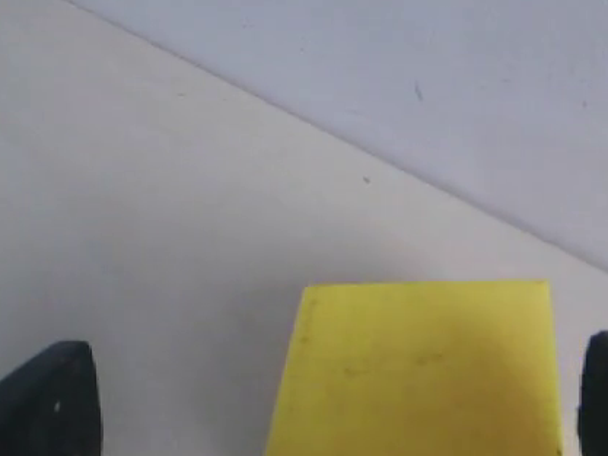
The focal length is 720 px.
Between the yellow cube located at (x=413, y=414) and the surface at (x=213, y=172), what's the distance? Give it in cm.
Approximately 21 centimeters.

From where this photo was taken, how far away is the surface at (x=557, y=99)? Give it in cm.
It's about 21 centimeters away.

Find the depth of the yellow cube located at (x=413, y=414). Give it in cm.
Roughly 14 centimeters from the viewpoint.

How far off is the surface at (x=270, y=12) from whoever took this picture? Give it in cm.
Roughly 32 centimeters.

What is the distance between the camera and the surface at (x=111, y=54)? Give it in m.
Somewhere near 0.44 meters.

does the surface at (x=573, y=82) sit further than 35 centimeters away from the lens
nope

